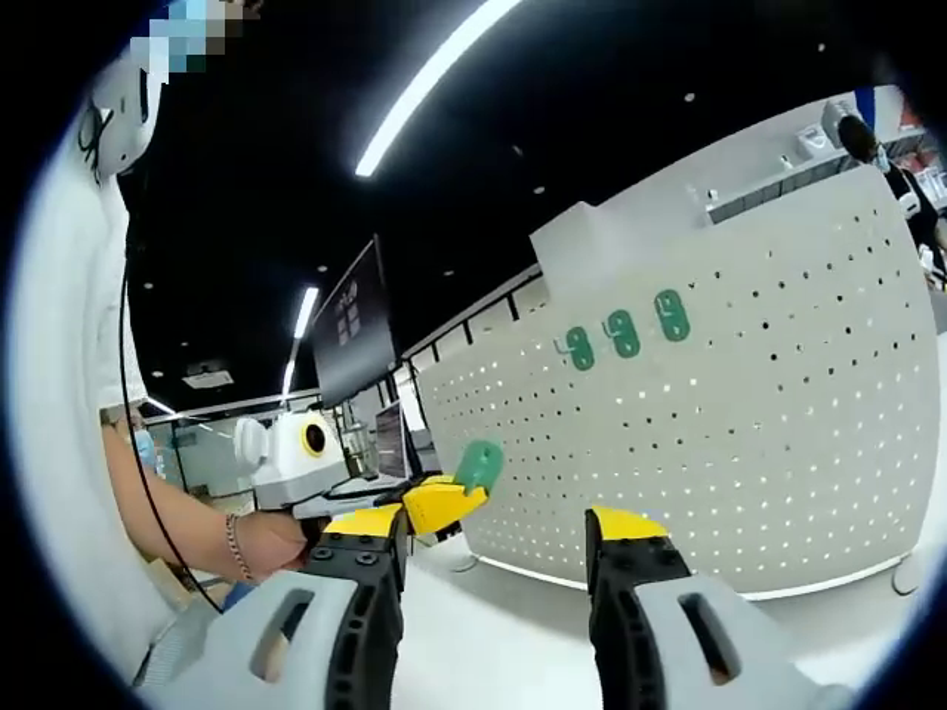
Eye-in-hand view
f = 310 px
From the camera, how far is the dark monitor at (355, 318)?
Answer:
Approximately 81.8 cm
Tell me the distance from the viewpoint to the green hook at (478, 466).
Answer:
Approximately 18.3 cm
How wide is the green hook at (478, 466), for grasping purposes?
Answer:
Approximately 2.6 cm
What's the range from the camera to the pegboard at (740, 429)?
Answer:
Approximately 19.7 cm
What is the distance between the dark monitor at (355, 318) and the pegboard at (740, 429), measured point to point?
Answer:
Approximately 87.6 cm
